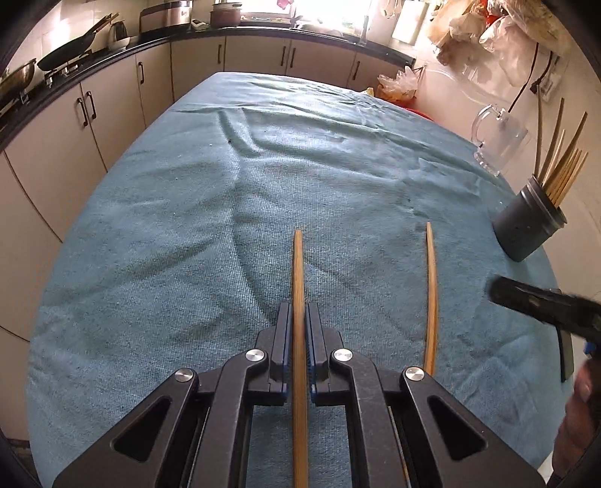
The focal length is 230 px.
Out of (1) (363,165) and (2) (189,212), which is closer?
(2) (189,212)

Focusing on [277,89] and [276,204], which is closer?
[276,204]

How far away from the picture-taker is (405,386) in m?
0.061

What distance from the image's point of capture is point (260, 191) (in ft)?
0.583

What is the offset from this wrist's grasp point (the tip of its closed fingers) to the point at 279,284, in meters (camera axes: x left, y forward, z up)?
(0.012, 0.008, 0.014)

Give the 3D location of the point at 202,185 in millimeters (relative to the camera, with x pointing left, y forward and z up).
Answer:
(78, 171, 53)

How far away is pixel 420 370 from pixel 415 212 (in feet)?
0.577

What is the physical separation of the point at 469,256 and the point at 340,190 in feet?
0.498

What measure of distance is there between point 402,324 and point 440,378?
0.052 metres

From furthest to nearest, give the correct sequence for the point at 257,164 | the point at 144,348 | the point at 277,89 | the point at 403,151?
the point at 277,89, the point at 403,151, the point at 257,164, the point at 144,348

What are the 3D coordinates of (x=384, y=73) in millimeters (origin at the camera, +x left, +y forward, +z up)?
(-502, 990, 1033)

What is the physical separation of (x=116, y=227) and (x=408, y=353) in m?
0.224

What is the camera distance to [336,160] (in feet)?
0.736

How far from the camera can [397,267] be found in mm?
164

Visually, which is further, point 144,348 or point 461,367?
point 461,367

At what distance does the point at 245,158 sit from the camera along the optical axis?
199 millimetres

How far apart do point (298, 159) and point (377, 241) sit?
0.108 metres

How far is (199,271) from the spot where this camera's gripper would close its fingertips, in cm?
6.4

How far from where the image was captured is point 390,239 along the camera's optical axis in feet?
0.584

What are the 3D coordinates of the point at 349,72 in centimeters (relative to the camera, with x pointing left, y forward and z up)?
(-29.1, 101.9, 102.7)

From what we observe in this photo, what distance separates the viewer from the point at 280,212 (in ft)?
0.558

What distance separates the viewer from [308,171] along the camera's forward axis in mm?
204

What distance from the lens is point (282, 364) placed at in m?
0.076

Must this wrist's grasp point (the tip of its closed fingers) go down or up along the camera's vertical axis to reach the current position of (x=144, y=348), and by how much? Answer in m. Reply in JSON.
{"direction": "down", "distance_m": 0.020}

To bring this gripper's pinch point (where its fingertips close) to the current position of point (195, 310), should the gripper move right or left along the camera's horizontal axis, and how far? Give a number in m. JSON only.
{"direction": "left", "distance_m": 0.058}

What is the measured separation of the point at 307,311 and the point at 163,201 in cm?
13.6

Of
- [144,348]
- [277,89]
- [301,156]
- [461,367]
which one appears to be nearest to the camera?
[144,348]
